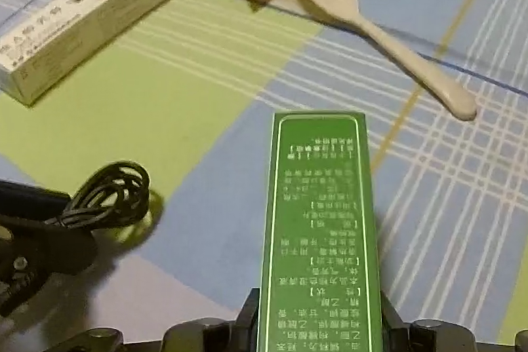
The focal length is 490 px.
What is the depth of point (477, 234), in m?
0.197
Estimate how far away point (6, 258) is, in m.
0.124
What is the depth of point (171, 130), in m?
0.230
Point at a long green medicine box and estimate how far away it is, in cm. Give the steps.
Position in the image: (321, 255)
Edges: (261, 273), (380, 275)
Size in pixels = √((380 - 261)² + (275 - 273)²) = 119 px
Physical size ≈ 2.7 cm
Depth = focal length × physical size / size in pixels = 490 × 2.7 / 119 = 11.1 cm
